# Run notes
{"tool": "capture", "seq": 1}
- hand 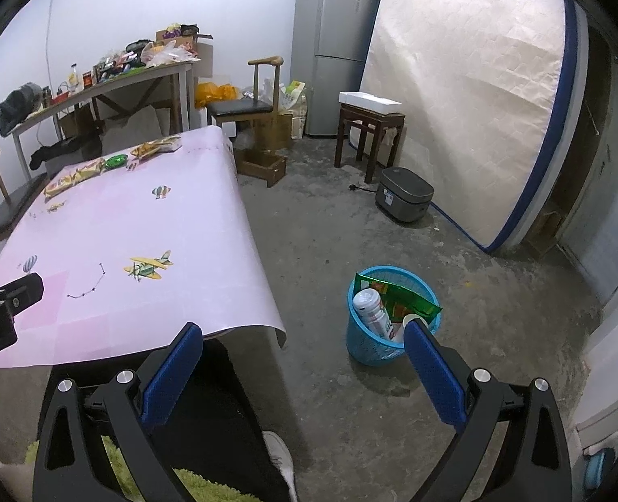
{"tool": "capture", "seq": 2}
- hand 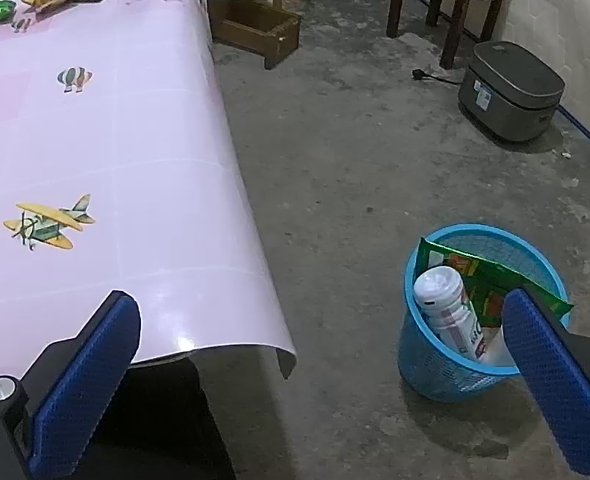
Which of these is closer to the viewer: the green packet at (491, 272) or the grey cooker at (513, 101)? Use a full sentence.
Between the green packet at (491, 272) and the grey cooker at (513, 101), the lens is nearest to the green packet.
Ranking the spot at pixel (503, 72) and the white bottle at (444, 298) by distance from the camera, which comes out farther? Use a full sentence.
Of the pair the spot at pixel (503, 72) and the white bottle at (444, 298), the one farther out is the spot at pixel (503, 72).
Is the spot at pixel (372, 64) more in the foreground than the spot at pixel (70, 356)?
No
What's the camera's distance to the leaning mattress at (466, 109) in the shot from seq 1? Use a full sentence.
From the look of it, the leaning mattress at (466, 109) in the shot from seq 1 is 1005 millimeters from the camera.
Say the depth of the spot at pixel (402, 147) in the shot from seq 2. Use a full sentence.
Seen from the camera, the spot at pixel (402, 147) in the shot from seq 2 lies at a depth of 1126 millimeters.
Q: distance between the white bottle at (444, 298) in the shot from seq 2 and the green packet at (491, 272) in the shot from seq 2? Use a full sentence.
From the white bottle at (444, 298) in the shot from seq 2 to the green packet at (491, 272) in the shot from seq 2 it is 81 millimeters.
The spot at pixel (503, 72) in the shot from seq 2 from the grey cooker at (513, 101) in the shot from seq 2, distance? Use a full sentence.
From the spot at pixel (503, 72) in the shot from seq 2 to the grey cooker at (513, 101) in the shot from seq 2 it is 86 millimeters.
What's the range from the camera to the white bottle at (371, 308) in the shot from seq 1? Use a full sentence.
From where the picture was taken, the white bottle at (371, 308) in the shot from seq 1 is about 541 millimeters away.
